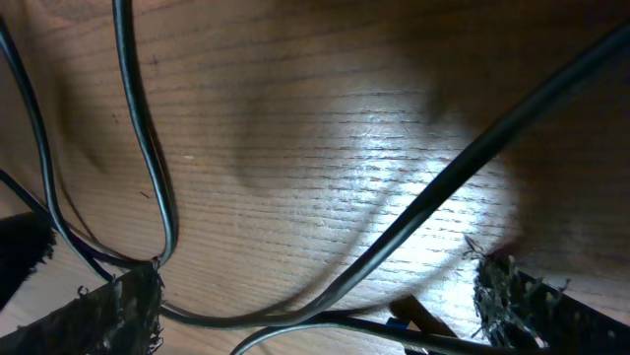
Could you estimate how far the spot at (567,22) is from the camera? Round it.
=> about 0.06 meters
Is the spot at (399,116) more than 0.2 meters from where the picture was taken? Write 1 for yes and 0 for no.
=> 0
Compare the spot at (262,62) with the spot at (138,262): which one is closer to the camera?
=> the spot at (262,62)
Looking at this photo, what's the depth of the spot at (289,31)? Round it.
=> about 0.09 meters
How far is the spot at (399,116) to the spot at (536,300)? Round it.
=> about 0.05 meters
